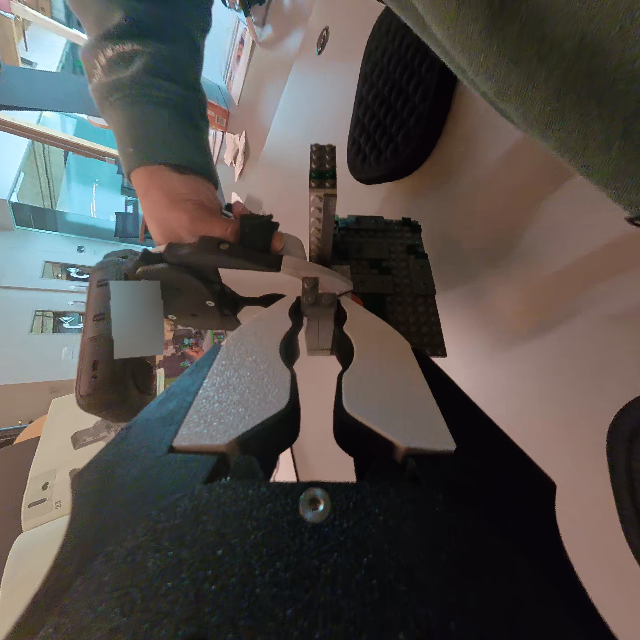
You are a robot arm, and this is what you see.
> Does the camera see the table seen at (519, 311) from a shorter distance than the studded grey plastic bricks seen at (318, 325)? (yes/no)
no
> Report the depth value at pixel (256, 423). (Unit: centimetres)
I'd estimate 6.7 cm.
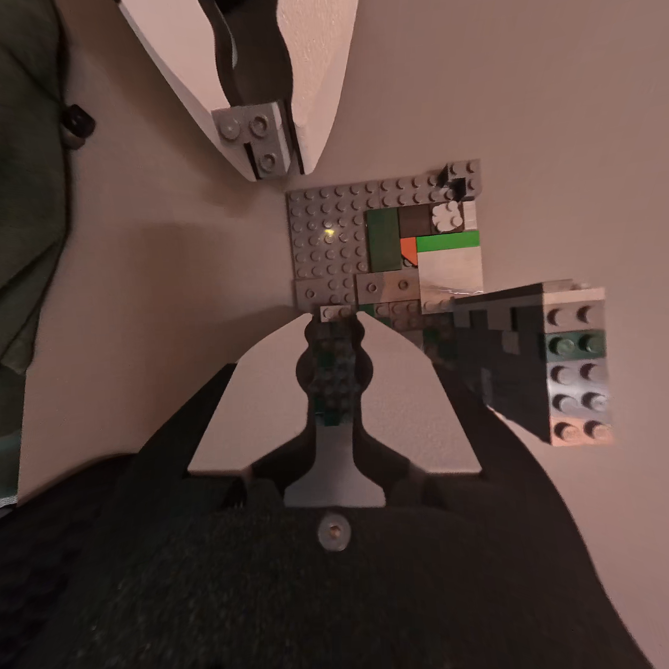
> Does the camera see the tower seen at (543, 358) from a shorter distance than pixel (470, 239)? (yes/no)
yes
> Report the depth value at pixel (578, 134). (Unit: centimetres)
I'd estimate 14.4 cm.
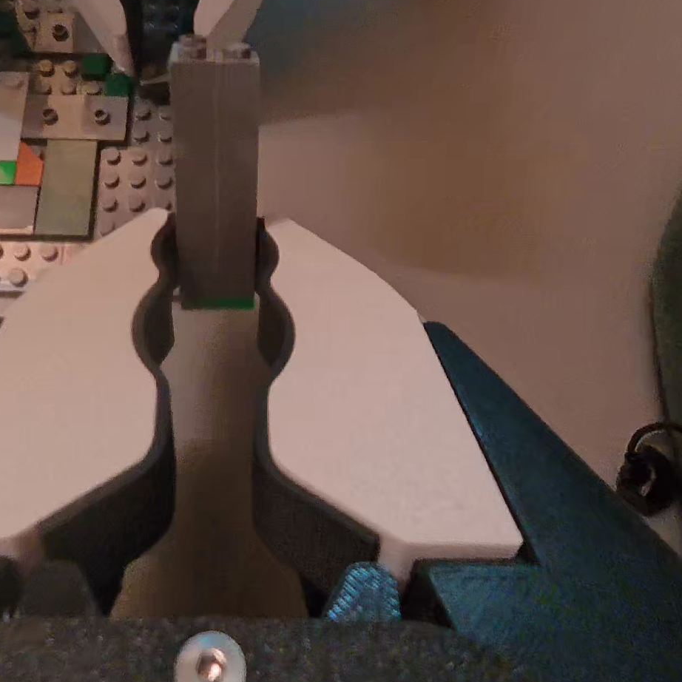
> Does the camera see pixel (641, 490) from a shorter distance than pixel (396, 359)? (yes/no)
no
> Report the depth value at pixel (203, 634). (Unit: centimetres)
I'd estimate 5.4 cm.
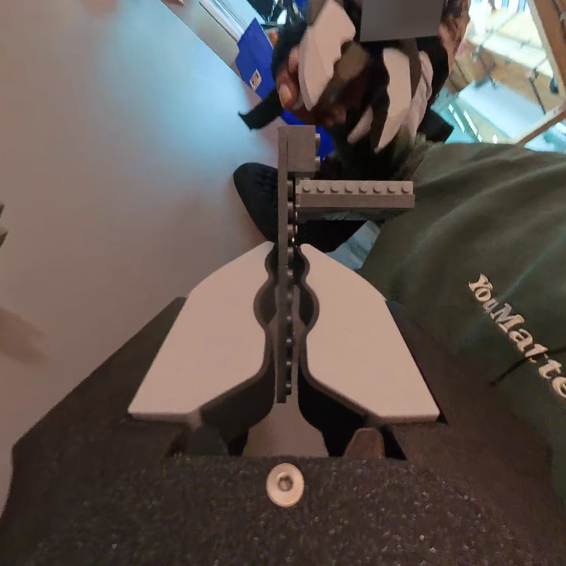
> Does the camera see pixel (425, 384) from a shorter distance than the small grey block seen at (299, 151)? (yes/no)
yes
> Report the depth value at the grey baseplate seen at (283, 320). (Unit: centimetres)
I'd estimate 11.6 cm.
